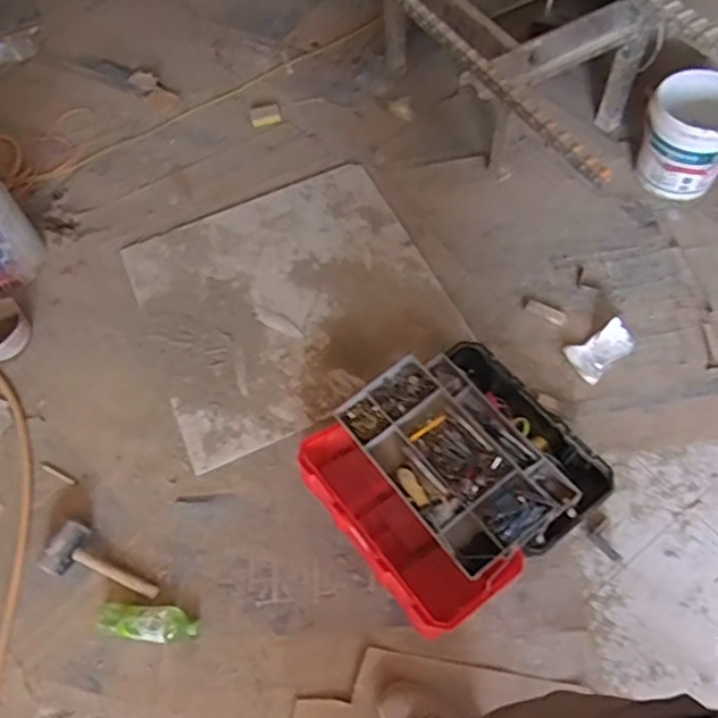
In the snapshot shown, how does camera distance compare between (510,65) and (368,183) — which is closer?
(510,65)

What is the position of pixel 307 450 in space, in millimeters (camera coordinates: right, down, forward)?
(-111, 197, 1404)

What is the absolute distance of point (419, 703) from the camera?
4.247ft

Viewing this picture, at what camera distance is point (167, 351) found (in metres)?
1.722

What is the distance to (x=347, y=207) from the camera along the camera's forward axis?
1.960m

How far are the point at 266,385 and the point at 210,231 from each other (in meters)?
0.546

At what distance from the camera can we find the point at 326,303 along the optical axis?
176.8 centimetres

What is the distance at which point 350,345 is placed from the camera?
5.539ft

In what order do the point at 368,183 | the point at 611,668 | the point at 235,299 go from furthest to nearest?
the point at 368,183, the point at 235,299, the point at 611,668

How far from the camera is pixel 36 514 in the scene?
1.552 meters

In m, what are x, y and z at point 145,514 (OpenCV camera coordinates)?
(-0.497, 0.362, 1.523)

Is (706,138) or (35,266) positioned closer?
(706,138)

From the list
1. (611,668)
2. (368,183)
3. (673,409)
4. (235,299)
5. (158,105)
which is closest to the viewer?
(611,668)

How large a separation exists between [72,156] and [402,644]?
5.996 ft

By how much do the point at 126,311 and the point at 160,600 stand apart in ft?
2.585

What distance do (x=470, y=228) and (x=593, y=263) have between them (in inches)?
13.87

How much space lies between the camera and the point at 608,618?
4.481ft

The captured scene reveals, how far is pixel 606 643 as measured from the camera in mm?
1340

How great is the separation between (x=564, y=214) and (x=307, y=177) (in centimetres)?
77.6

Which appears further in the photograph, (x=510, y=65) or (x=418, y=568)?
(x=510, y=65)

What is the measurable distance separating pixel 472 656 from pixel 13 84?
7.831 ft

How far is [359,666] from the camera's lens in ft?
4.386

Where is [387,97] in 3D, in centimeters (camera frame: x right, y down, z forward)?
(9.5, -85.7, 213.7)
